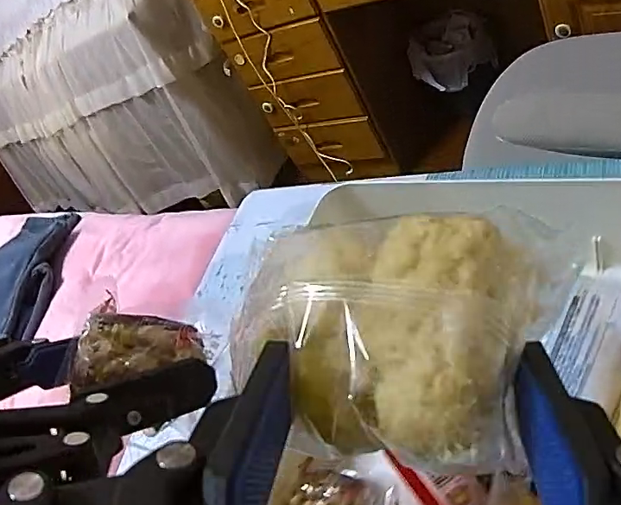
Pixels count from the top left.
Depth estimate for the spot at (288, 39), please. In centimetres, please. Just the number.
123.5

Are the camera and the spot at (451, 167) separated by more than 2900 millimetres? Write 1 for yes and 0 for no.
0

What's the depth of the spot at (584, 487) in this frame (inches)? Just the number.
2.7

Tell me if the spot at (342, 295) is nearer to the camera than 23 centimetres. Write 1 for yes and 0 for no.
1

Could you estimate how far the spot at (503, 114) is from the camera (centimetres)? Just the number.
44.8

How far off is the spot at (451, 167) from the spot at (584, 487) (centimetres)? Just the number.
143.2

